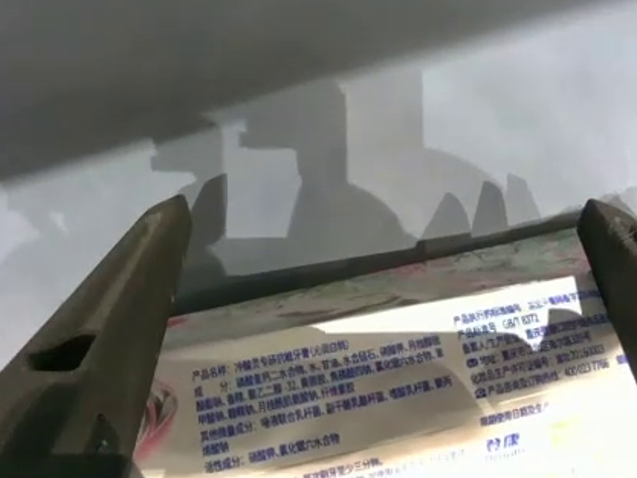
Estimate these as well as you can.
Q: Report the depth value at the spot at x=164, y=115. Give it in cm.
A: 17.1
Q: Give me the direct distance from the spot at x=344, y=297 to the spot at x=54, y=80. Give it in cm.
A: 12.3
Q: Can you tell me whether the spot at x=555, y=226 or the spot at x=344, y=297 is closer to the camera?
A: spot at x=344, y=297
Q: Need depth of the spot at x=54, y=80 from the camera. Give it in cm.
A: 17.3
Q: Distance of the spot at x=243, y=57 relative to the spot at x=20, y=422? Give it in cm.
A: 13.4
